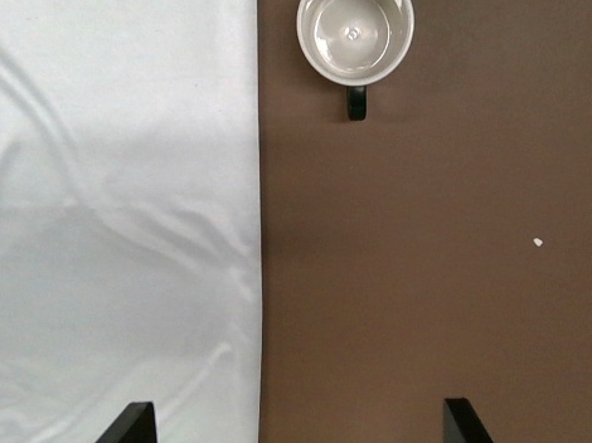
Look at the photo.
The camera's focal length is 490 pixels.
Query: Please compute the straight-line distance between the mug located at (355, 33) and the spot at (445, 283).
A) 28.1 centimetres
B) 53.0 centimetres
Result: A
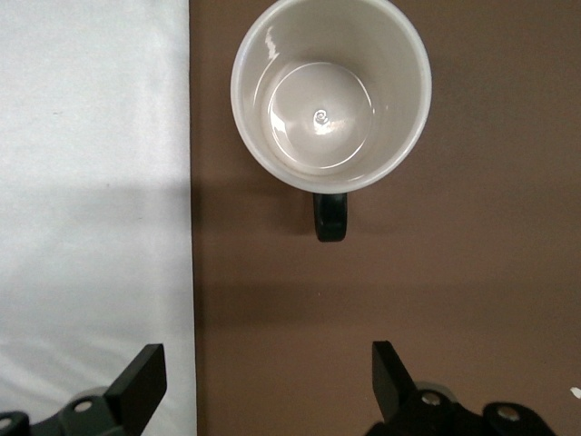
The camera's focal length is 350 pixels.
Query: Please compute the straight-line distance between the spot at (423, 249) and the white mug located at (330, 95).
A) 21.5 centimetres
B) 8.2 centimetres
C) 13.3 centimetres
D) 34.8 centimetres
Result: C
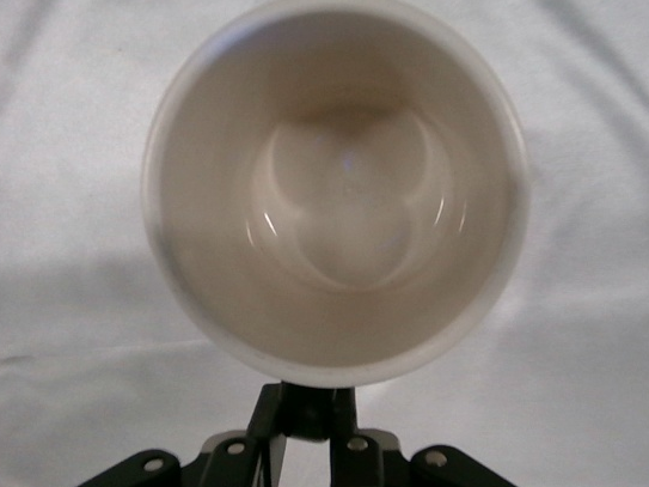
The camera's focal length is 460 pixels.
Query: Please compute the straight-line distance between the spot at (121, 209) and the mug located at (336, 190).
A) 17.2 centimetres
B) 77.6 centimetres
C) 8.1 centimetres
D) 36.5 centimetres
Result: A
